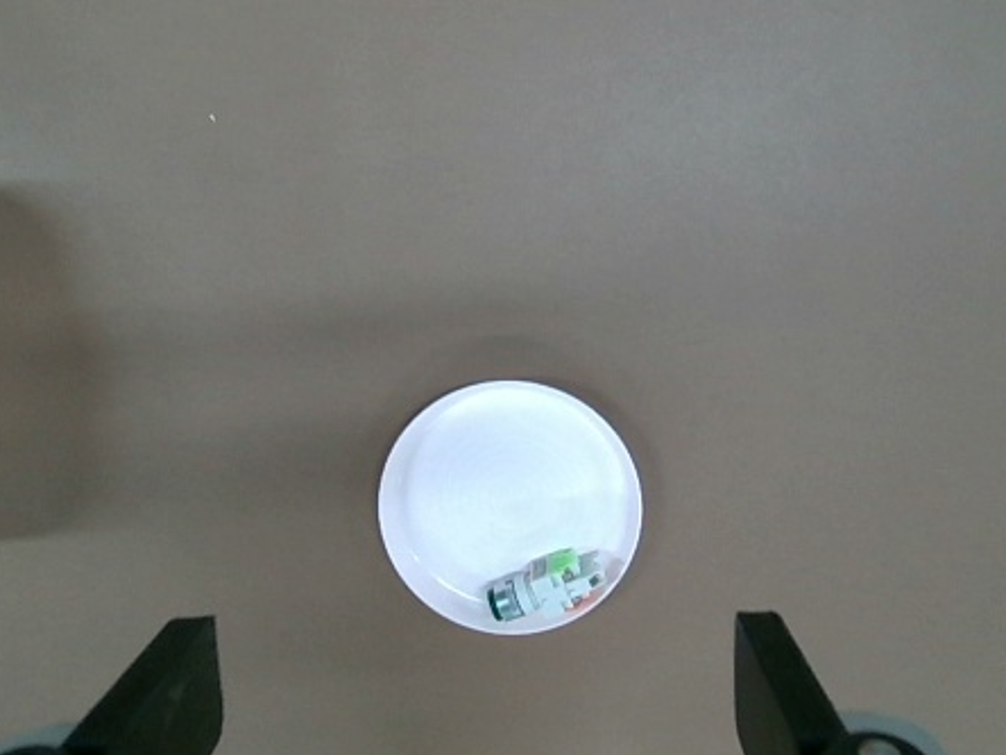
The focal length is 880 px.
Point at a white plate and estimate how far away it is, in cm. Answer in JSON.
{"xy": [508, 472], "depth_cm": 61.5}
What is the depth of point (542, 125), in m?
0.591
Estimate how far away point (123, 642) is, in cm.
65.0
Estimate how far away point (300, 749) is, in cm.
65.7
